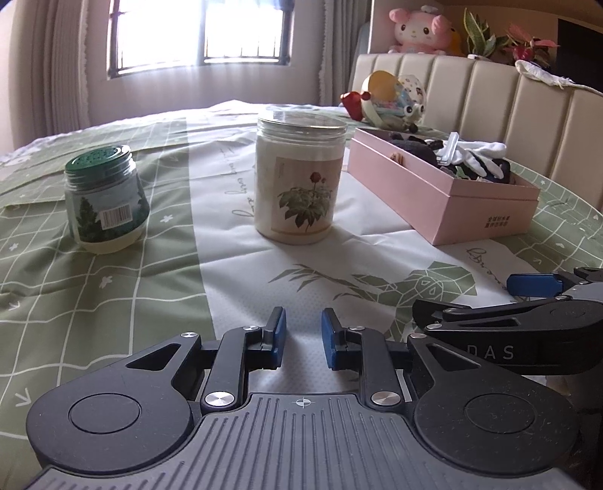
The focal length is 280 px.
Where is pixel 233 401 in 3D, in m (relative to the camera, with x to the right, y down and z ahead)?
(-0.017, 0.037, 0.060)

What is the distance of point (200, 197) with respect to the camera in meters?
0.292

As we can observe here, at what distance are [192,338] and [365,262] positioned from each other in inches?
6.08

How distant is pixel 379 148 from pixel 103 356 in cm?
32.8

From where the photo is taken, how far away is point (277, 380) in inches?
4.98

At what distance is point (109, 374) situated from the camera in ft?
0.194

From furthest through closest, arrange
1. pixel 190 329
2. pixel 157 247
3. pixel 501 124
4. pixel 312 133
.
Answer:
1. pixel 501 124
2. pixel 157 247
3. pixel 312 133
4. pixel 190 329

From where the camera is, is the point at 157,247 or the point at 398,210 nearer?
the point at 157,247

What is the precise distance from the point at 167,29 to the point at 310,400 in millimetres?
2307

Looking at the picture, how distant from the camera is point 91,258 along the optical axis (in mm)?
191

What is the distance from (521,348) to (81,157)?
327mm

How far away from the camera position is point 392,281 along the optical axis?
197 mm

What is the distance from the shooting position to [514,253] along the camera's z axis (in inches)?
9.55

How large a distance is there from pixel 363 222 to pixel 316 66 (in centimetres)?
216.7

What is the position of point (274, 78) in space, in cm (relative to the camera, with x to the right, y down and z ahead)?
(-22.3, -130.2, 187.8)

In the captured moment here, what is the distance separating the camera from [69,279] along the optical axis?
0.164m

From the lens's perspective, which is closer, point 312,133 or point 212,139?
point 312,133

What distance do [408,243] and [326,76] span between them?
210.5 centimetres

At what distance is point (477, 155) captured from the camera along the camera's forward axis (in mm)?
301

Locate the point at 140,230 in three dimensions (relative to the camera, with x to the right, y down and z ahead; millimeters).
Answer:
(-146, -16, 223)

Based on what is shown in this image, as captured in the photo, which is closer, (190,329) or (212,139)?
(190,329)

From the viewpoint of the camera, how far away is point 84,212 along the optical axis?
175 mm

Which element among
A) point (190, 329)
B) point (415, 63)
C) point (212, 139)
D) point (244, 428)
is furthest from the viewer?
point (415, 63)
